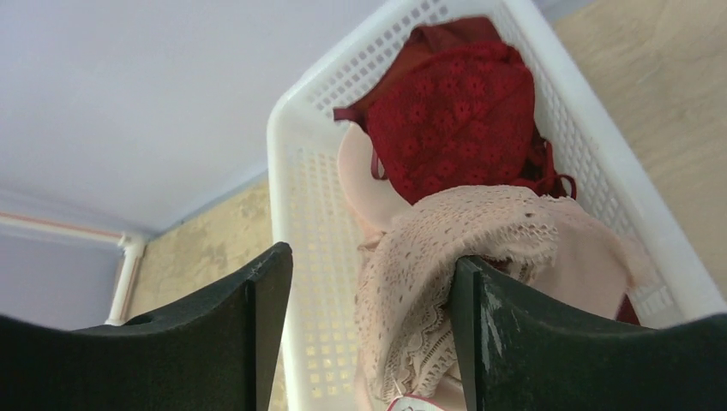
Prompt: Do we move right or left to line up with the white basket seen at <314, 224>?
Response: left

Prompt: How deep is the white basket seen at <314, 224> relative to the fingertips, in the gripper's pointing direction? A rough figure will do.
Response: 13 cm

